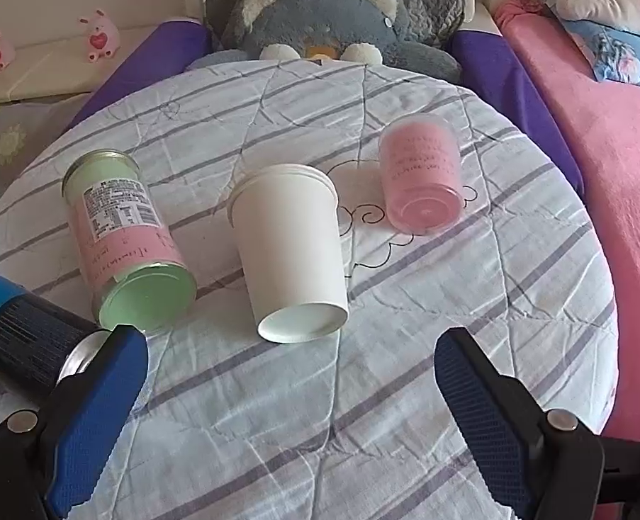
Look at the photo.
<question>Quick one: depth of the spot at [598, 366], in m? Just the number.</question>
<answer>0.244</answer>
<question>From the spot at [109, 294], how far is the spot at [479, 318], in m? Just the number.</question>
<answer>0.226</answer>
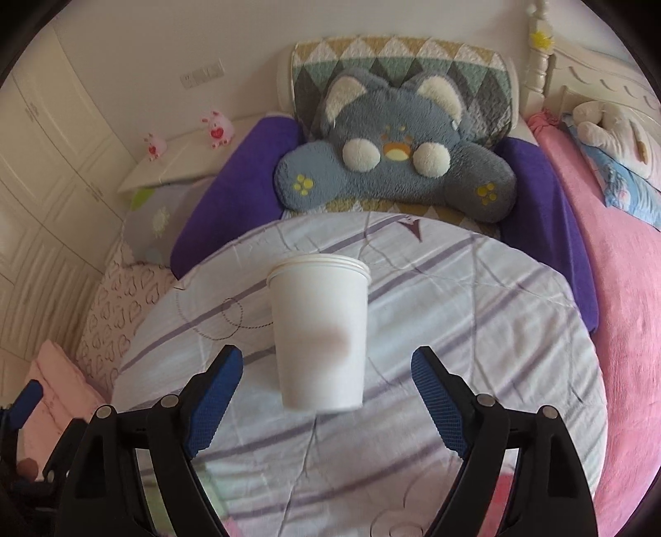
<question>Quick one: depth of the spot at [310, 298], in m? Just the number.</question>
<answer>0.151</answer>
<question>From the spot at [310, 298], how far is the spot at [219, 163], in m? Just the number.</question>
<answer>0.886</answer>
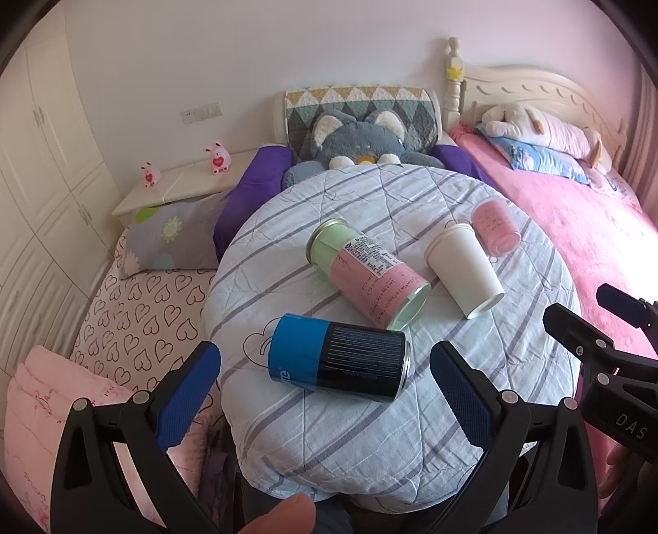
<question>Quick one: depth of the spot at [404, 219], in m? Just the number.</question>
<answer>0.374</answer>
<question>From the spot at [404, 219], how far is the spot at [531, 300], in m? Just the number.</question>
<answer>0.227</answer>
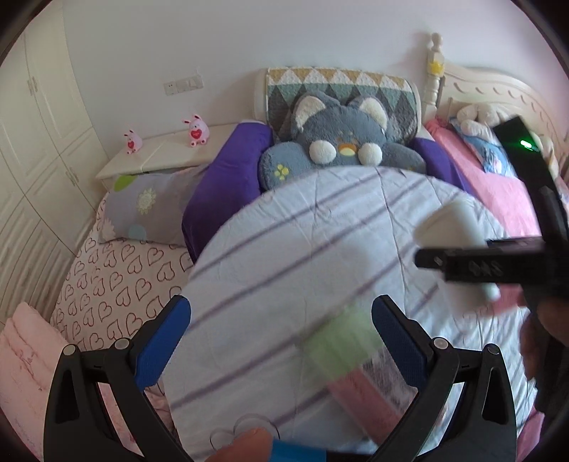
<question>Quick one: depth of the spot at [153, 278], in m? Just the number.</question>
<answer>0.737</answer>
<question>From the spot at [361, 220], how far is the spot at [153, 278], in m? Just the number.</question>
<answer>0.778</answer>
